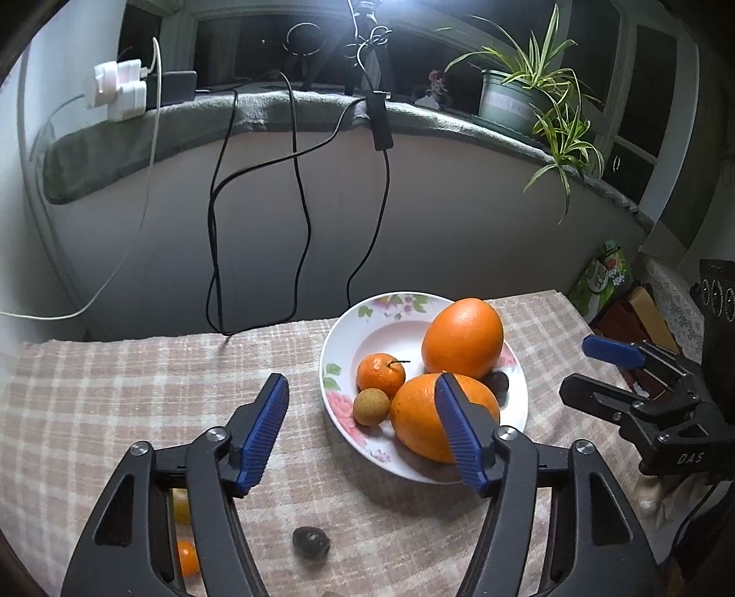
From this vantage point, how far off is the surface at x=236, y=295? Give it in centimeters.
38.2

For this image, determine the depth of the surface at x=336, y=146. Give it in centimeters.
28.4

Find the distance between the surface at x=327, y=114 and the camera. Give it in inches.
9.7

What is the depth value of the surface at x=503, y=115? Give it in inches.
14.0

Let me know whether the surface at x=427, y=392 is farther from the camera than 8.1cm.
yes

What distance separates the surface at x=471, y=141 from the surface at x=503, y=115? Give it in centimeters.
15.1

